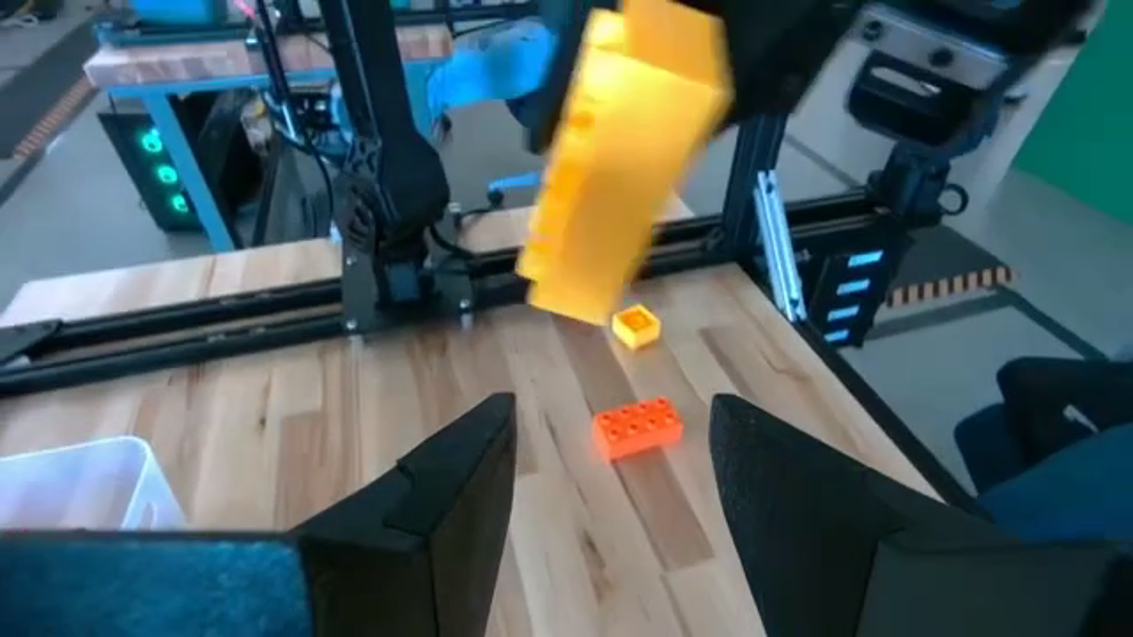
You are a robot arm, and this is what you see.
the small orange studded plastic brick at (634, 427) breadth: 1.4 in
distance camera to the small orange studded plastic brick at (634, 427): 17.8 in
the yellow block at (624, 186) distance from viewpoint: 5.1 in
